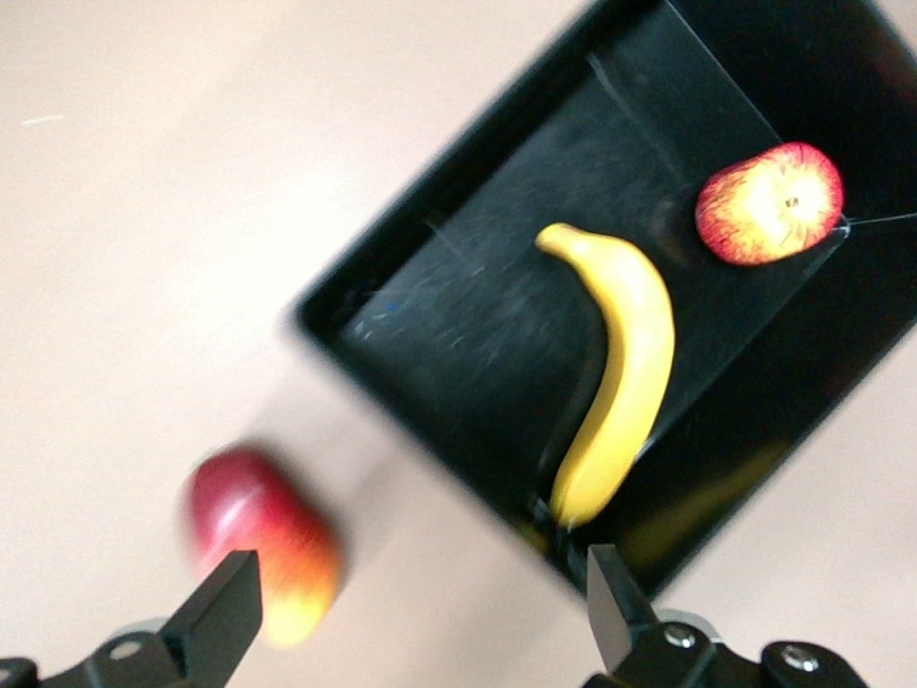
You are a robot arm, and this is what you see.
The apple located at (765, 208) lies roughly 0.29m from the fingertips.
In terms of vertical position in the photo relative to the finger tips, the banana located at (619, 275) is further up.
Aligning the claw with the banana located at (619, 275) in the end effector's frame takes 0.11m to the right and 0.09m up.
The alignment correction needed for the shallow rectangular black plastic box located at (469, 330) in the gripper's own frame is 0.01m to the right and 0.06m up.
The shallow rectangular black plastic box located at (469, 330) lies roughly 0.22m from the fingertips.
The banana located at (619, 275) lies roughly 0.23m from the fingertips.
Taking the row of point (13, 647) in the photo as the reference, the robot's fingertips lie above it.
